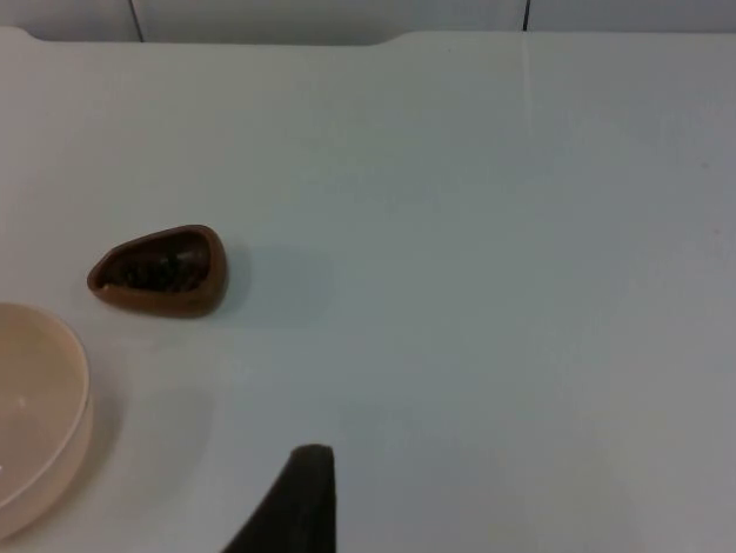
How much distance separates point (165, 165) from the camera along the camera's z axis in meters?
0.61

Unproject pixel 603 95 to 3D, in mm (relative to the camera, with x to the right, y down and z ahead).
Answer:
(210, -161, 651)

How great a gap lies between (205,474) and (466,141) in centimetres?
35.4

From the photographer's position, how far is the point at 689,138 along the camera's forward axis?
1.990 feet

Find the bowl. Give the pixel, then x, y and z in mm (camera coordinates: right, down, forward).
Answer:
[25,408], at (-215, 83, 450)

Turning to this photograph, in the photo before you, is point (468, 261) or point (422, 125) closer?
point (468, 261)

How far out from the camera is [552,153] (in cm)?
60.0

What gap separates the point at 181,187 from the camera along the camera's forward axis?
590 millimetres

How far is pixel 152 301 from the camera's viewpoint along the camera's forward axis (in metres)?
0.48

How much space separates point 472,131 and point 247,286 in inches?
9.71

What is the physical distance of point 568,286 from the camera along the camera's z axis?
0.50 metres

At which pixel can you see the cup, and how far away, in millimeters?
[160, 271], 505 millimeters

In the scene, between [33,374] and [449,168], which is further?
[449,168]

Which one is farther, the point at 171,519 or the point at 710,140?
the point at 710,140

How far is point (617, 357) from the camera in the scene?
0.46m

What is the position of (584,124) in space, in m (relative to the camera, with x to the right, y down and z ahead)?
(0.186, -0.131, 0.625)

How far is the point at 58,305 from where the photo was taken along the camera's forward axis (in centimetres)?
50.9

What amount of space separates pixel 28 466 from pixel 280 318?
0.18 meters

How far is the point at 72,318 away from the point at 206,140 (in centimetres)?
20.7
